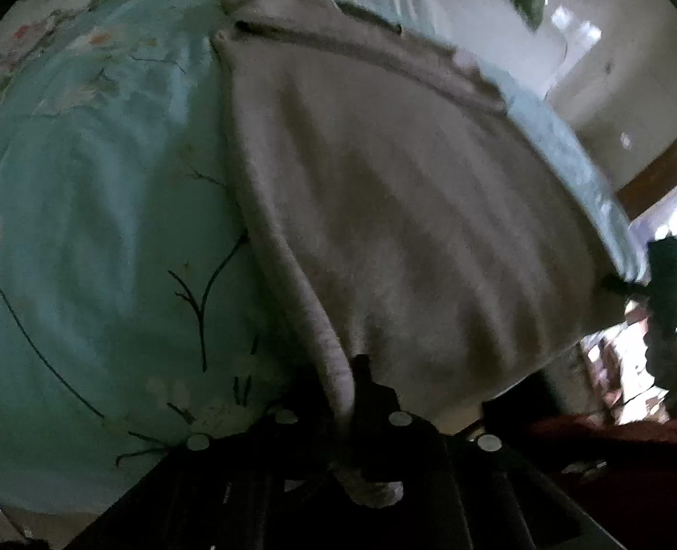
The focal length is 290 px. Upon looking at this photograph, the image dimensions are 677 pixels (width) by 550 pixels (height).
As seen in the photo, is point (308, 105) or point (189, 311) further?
point (308, 105)

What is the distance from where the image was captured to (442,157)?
253 millimetres

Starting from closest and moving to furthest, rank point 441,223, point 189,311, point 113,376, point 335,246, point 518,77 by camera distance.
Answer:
point 113,376, point 189,311, point 335,246, point 441,223, point 518,77

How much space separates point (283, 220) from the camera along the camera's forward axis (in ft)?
0.483

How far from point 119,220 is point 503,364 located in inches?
10.23

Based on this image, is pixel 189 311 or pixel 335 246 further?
pixel 335 246

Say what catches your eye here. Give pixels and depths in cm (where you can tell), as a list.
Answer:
- pale pinkish-grey knit garment (396,197): 20.4 cm
- light blue floral bedspread (91,235)

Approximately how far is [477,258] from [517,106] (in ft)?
1.787

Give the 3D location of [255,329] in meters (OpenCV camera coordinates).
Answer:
(-0.041, 0.026, 0.137)

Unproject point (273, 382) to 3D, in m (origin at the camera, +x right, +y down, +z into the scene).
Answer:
(-0.031, 0.050, 0.128)

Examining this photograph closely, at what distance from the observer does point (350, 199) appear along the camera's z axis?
0.622 feet

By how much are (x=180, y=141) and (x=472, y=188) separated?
0.818 feet

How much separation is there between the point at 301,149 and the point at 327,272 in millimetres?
84

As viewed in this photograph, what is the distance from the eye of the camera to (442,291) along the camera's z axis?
7.19 inches

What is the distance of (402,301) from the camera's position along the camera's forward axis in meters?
0.171

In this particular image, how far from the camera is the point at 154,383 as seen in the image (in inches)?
4.28

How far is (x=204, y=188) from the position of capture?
0.507ft

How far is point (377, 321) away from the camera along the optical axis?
0.160 meters
